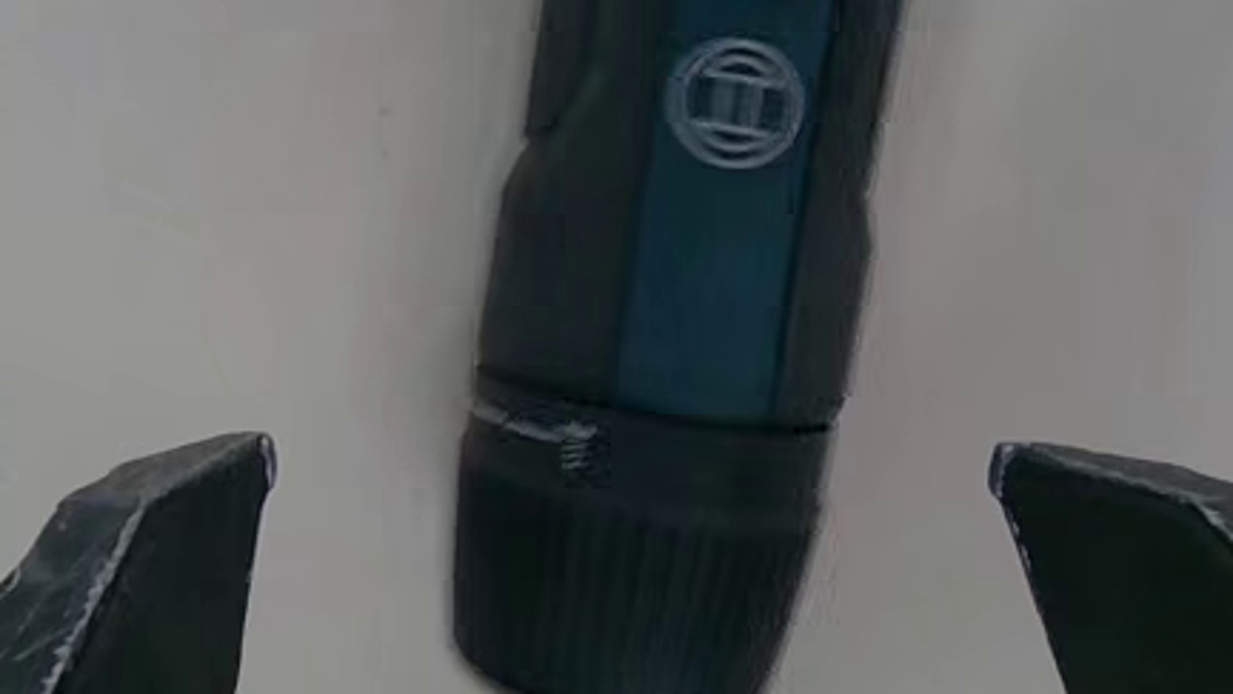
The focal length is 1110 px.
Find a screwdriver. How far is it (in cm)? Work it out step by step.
Location: (683, 238)
Opposite edges: (493, 268), (856, 332)
Size in pixels = √((856 − 493)² + (332 − 268)²) = 369 px
Physical size ≈ 3.6 cm
Depth = focal length × physical size ÷ size in pixels = 1110 × 3.6 ÷ 369 = 10.8 cm
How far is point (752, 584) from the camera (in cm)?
10.9
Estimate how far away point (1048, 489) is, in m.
0.098
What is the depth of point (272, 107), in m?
0.127
